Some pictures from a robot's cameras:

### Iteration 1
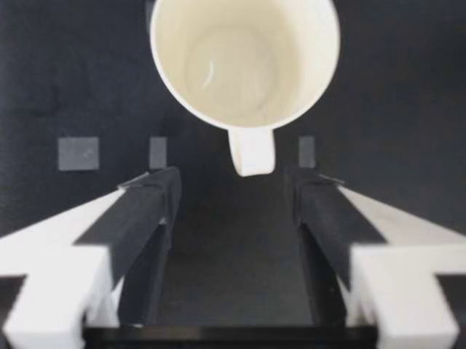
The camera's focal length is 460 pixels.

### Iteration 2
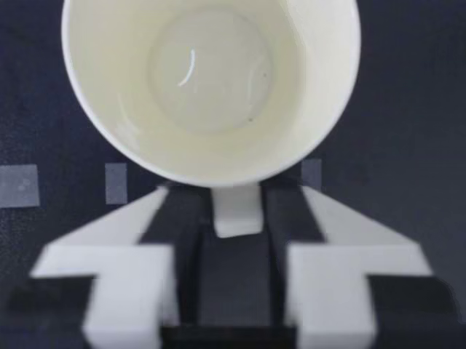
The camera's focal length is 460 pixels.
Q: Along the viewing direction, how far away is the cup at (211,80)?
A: 20.8 cm
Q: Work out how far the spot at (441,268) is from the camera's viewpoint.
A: 22.8 cm
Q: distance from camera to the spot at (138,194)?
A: 21.2 cm
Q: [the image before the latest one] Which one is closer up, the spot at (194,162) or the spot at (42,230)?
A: the spot at (42,230)
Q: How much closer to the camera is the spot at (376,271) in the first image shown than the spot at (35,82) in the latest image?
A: 13.9 cm
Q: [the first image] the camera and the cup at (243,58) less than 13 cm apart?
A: no
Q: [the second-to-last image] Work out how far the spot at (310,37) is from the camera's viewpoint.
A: 22.9 cm
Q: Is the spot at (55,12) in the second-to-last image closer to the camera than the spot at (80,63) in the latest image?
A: no
